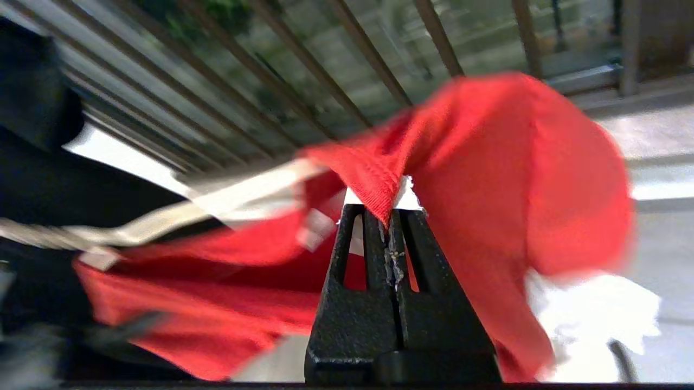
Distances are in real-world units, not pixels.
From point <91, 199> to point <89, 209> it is 0.012 metres.
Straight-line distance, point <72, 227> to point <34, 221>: 0.035 metres.
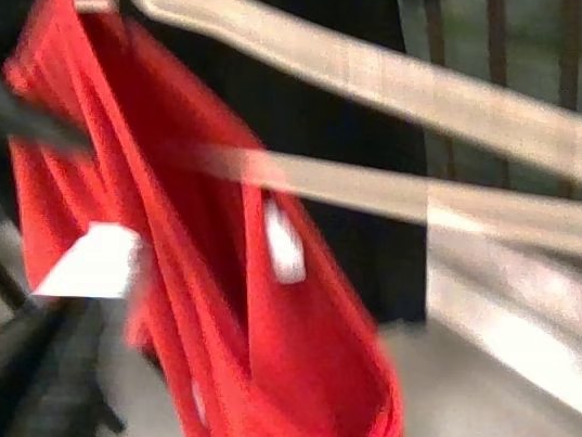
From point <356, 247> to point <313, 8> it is 0.262 metres.
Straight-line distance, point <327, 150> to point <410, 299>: 0.229 metres.
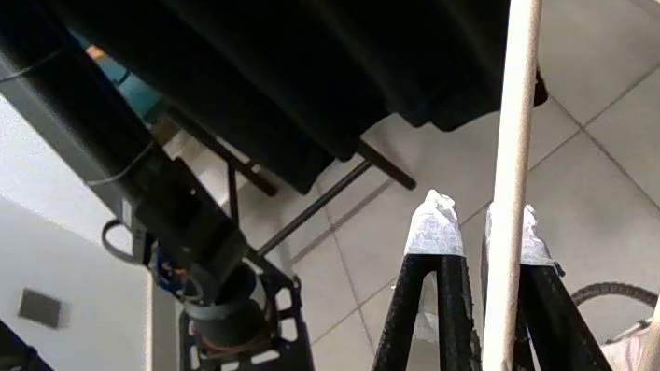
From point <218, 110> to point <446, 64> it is 0.241 metres.
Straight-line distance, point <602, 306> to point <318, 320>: 0.709 metres.
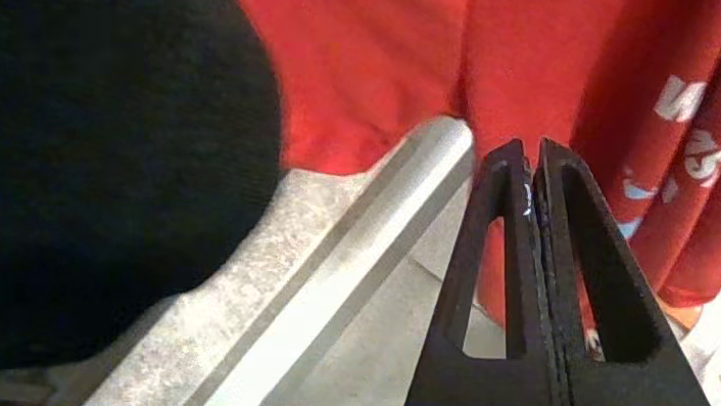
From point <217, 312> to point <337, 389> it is 0.288 metres.
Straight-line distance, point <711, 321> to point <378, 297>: 0.533 metres.
